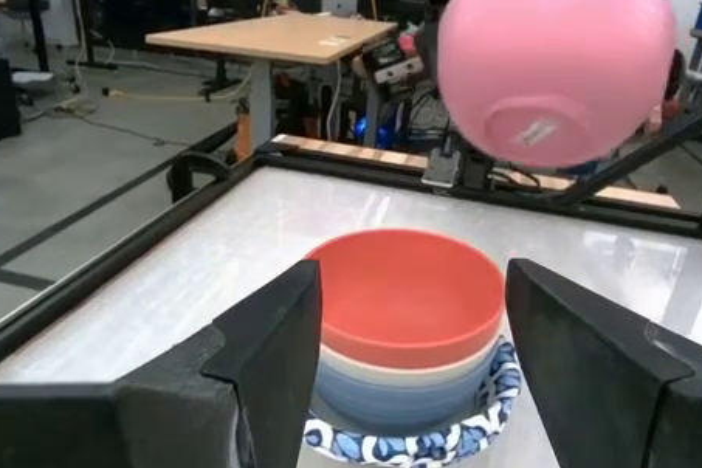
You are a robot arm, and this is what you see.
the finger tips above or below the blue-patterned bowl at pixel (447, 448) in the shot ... Above
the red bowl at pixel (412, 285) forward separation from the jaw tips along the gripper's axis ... 265 mm
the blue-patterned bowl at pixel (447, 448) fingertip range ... 238 mm
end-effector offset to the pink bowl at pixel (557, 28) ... Right by 93 mm, then up by 48 mm, then forward by 192 mm
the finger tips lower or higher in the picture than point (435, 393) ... Higher
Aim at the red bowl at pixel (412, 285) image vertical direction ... Down
